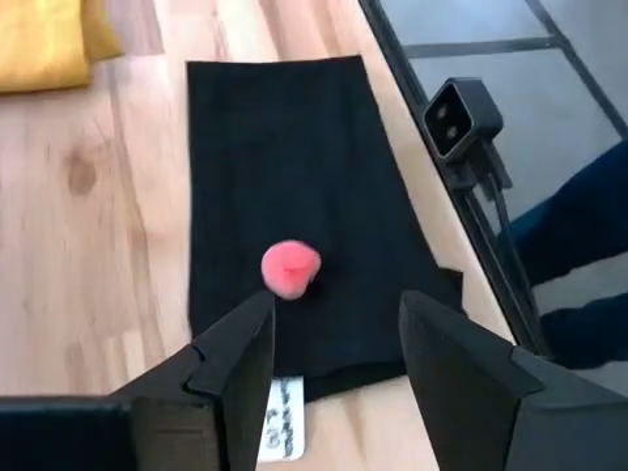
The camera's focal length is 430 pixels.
- Please determine whether the small round pink toy fruit seen at (291, 266) is within 0.07 metres of the gripper's fingertips in straight-line distance.
- no
- In the wrist camera image, which vertical direction is the black cloth seen at (293, 165) from the white tag? Reply with down or up.
- up
- Tell me if the white tag is on the right or left side of the gripper as shown in the photo.
- left
- Answer left or right: which side of the black cloth seen at (293, 165) is the hand on in the photo?
- right
- gripper goes 0.31 metres forward, fingertips past the black cloth seen at (293, 165)?
- yes
